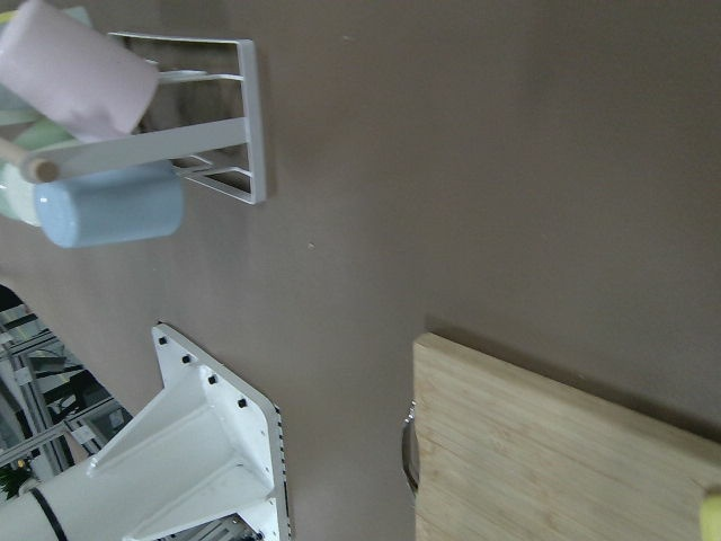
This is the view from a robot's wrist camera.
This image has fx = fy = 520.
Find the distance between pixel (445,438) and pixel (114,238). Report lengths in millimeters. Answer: Best guess: 286 mm.
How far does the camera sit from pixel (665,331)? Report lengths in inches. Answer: It's 10.3 in away.
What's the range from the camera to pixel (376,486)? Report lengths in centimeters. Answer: 49.7 cm, roughly.
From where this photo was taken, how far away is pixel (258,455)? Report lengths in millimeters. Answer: I'd say 624 mm.
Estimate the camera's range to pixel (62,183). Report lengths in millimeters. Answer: Roughly 351 mm.
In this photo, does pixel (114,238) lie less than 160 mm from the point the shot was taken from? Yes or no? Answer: no
